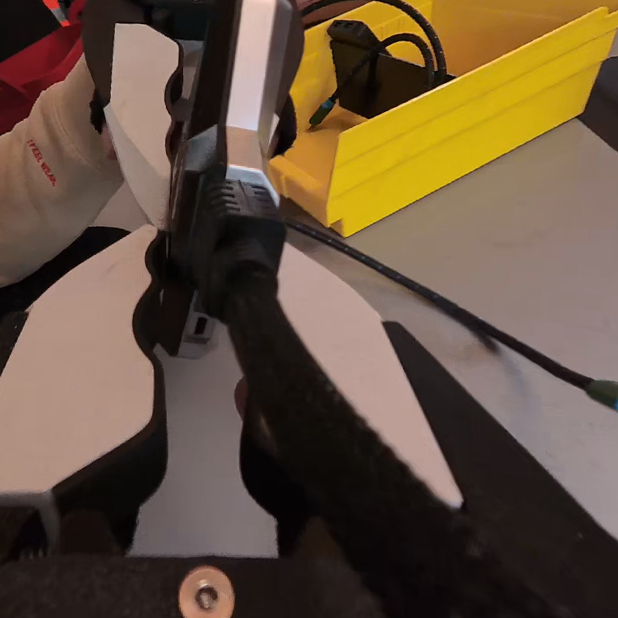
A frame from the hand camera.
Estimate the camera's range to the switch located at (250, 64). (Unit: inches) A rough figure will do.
Approximately 4 in.
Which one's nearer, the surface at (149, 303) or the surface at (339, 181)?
The surface at (149, 303).
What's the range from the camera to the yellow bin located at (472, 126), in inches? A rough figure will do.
Approximately 16 in.
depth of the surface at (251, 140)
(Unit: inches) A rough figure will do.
Approximately 4 in.
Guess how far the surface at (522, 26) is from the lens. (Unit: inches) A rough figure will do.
Approximately 19 in.
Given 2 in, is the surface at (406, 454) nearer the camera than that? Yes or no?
No.
